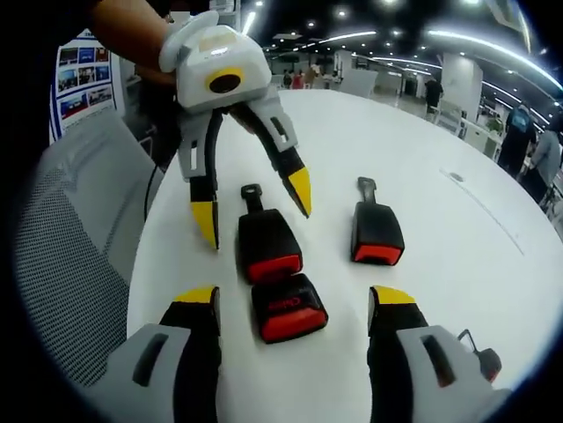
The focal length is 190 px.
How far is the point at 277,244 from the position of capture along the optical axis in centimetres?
16.0

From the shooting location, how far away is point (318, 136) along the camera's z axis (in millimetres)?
462

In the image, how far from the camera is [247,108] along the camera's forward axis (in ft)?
0.494

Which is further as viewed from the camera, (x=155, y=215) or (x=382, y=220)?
(x=155, y=215)

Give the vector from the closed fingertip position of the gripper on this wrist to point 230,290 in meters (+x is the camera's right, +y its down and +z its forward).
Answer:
(-0.057, 0.015, 0.032)

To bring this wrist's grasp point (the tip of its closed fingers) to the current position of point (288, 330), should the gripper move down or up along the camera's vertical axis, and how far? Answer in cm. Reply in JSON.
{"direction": "down", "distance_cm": 2.4}

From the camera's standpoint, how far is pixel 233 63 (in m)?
0.092

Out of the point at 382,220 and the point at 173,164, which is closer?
the point at 382,220

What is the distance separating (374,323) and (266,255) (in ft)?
0.334

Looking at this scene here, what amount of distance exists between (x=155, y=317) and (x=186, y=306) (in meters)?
0.104

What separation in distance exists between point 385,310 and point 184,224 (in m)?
0.243

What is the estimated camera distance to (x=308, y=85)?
12.608 feet

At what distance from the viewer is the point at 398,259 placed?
162 mm

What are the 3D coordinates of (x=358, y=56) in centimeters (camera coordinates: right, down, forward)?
(209.6, -441.8, 376.4)

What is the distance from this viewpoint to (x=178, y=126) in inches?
5.45

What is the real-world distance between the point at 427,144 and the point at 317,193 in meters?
0.513

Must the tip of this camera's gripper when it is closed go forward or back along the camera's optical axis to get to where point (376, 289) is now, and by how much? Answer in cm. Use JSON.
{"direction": "back", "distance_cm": 3.1}

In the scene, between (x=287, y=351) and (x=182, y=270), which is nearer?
(x=287, y=351)

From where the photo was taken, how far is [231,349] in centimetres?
11.4

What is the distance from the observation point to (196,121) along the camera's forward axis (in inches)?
5.40

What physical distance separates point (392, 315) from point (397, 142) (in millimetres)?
529

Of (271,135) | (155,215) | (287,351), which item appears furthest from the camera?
(155,215)

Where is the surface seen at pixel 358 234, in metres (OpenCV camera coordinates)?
(0.071, 0.026, 0.174)

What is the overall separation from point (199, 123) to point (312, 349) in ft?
0.691

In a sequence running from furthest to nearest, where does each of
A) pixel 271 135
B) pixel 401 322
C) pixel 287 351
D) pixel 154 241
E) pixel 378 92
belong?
pixel 378 92
pixel 154 241
pixel 271 135
pixel 287 351
pixel 401 322

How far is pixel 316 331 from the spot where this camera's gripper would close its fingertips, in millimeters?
44

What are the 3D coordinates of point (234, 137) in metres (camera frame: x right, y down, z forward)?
(-0.147, -0.203, 0.487)
